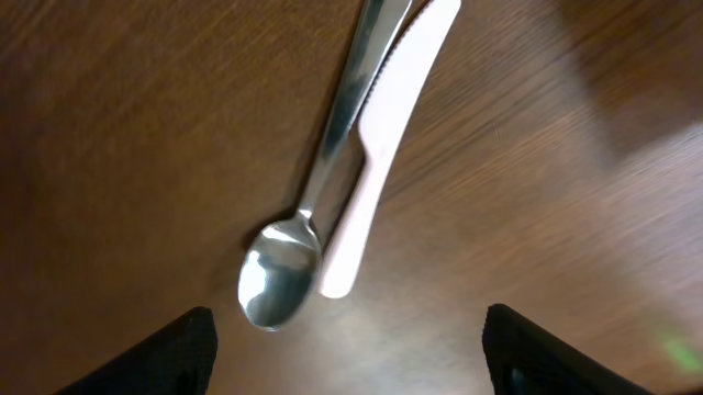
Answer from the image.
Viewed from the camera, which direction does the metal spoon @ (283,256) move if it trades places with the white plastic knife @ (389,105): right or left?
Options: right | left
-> right
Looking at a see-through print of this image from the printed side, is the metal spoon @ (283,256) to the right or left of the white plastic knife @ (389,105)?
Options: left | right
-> left
